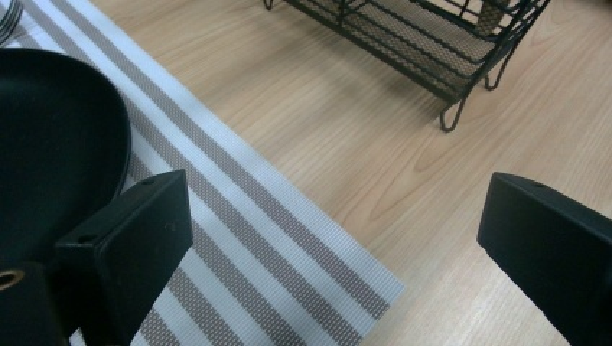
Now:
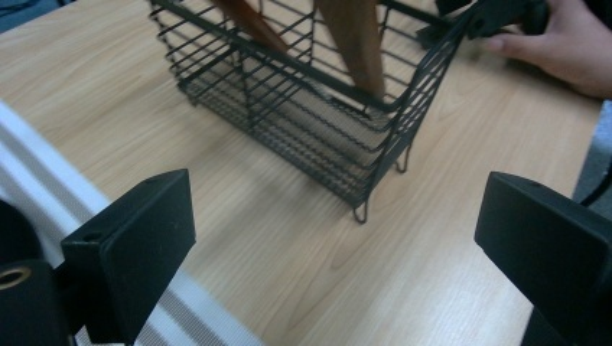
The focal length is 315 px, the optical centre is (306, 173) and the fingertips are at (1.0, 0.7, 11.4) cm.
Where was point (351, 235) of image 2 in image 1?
[436, 142]
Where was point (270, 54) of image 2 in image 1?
out of view
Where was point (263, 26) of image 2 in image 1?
out of view
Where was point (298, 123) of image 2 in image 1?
[386, 25]
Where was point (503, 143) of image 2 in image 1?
[605, 73]
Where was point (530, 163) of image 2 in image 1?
out of view
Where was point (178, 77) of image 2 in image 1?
out of view
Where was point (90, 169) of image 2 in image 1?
[163, 56]
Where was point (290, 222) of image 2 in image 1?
[371, 123]
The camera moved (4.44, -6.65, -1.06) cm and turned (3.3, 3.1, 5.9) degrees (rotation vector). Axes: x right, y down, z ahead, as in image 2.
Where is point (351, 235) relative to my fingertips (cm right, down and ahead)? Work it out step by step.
In image 1: (436, 142)
Lens distortion: small
Corrected for the turn = (436, 142) rotated by (-3.3, -3.1, -5.9) degrees = (413, 149)
Parallax in y = 149 - 235 = -86 px
Pixels from centre = 149 - 173 = -24 px
Depth = (focal length * move down - pixels from centre * move ahead) / parallax = (315 * (-6.65) - (-24) * (-1.06)) / (-86) = (-2094.75 - 25.44) / (-86) = -2120.19 / (-86) = 24.7 cm
Right of the camera = (x - centre x) * depth / focal length = (351 - 306) * 24.7 / 315 = 3.5 cm
Down from the camera = (y - centre y) * depth / focal length = (235 - 173) * 24.7 / 315 = 4.9 cm
From the fingertips = (right, down, depth) - fingertips = (3.5, 4.9, 24.7) - (1.0, 0.7, 11.4) = (2.5, 4.2, 13.3) cm
Between the fingers? no
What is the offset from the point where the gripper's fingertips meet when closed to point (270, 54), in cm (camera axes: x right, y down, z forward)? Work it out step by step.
In image 1: out of view, so can't triangulate
Estimated depth ≈ 16.5 cm
Right of the camera = (x - centre x) * depth / focal length = (270 - 306) * 16.5 / 315 = -1.9 cm
Down from the camera = (y - centre y) * depth / focal length = (54 - 173) * 16.5 / 315 = -6.2 cm
From the fingertips = (right, down, depth) - fingertips = (-1.9, -6.2, 16.5) - (1.0, 0.7, 11.4) = (-2.9, -6.9, 5.1) cm
Between the fingers? no
